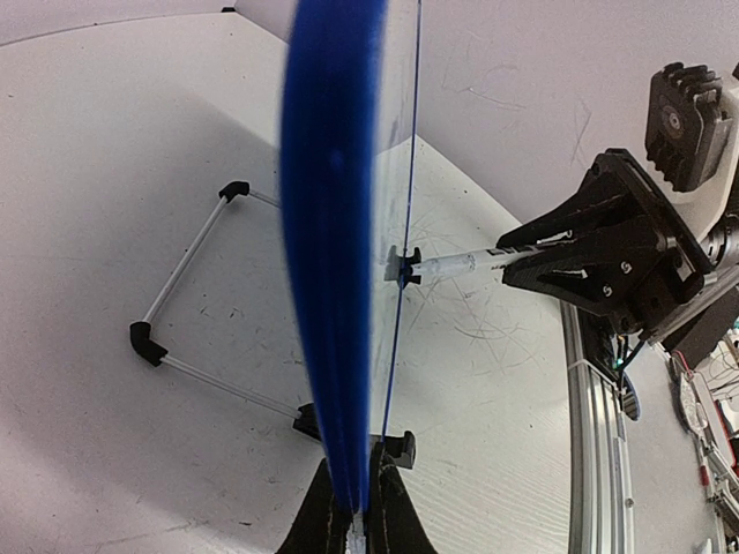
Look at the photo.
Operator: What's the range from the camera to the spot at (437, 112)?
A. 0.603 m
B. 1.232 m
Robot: A
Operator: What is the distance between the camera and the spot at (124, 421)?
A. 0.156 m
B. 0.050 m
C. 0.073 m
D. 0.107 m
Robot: A
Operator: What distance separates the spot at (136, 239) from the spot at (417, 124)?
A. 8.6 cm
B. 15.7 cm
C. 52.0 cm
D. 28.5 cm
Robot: C
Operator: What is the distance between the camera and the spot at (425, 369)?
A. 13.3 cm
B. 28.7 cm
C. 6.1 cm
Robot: B
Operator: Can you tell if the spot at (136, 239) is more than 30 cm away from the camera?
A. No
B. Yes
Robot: A
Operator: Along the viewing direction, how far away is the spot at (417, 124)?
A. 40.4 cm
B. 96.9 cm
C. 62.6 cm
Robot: C
